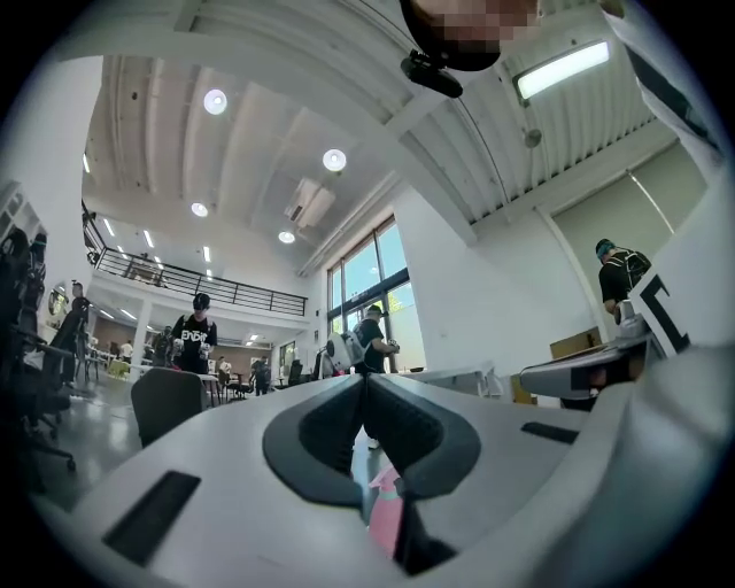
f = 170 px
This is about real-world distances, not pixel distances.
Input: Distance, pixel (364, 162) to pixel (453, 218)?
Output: About 3.52m
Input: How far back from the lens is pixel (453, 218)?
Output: About 1.91m
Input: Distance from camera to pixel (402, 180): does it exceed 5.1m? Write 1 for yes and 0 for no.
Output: 0
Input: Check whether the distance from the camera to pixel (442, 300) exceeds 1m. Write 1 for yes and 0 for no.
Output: 1
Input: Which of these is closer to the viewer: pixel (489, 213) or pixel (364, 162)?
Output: Pixel (489, 213)
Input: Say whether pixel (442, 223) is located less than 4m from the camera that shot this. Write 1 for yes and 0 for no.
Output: 1
